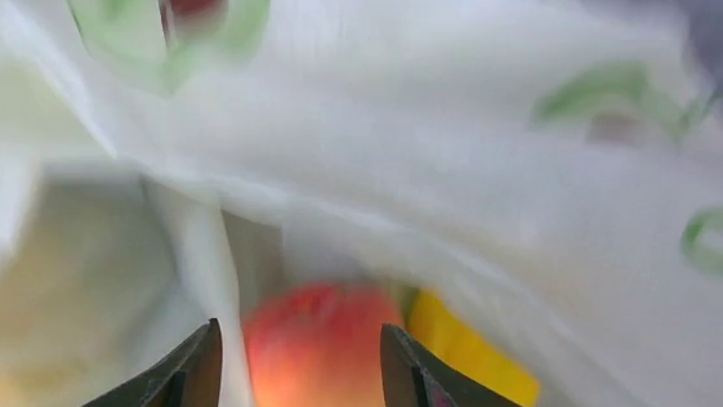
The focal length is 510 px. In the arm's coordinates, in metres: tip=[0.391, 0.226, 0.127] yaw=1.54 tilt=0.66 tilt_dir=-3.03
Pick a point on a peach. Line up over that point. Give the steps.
Peach: pixel (312, 340)
Where the gripper would land: (325, 264)
Offset right in the image ≈ -0.001 m
Offset up in the image ≈ -0.018 m
Image right, in the arm's axes = (cos(yaw), sin(yaw)) = (cos(1.54), sin(1.54)) = (0.031, 1.000)
Image up, in the arm's axes = (-sin(yaw), cos(yaw)) = (-1.000, 0.031)
Move = offset right × image right + offset up × image up = -0.001 × (0.031, 1.000) + (-0.018) × (-1.000, 0.031) = (0.018, -0.002) m
Target = tip + move = (0.391, 0.226) + (0.018, -0.002) = (0.409, 0.224) m
Distance to move = √(0.018² + (-0.002)²) = 0.018 m
Lined up before the move (within 0.02 m)? 0.018 < 0.02, so yes
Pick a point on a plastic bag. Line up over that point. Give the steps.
Plastic bag: pixel (385, 128)
Where the gripper would land: (325, 264)
Offset right in the image ≈ 0.028 m
Offset up in the image ≈ 0.066 m
Image right, in the arm's axes = (cos(yaw), sin(yaw)) = (cos(1.54), sin(1.54)) = (0.031, 1.000)
Image up, in the arm's axes = (-sin(yaw), cos(yaw)) = (-1.000, 0.031)
Move = offset right × image right + offset up × image up = 0.028 × (0.031, 1.000) + 0.066 × (-1.000, 0.031) = (-0.065, 0.030) m
Target = tip + move = (0.391, 0.226) + (-0.065, 0.030) = (0.326, 0.256) m
Distance to move = √((-0.065)² + 0.030²) = 0.072 m
Lined up before the move (within 0.02 m)? 0.072 ≥ 0.02, so no
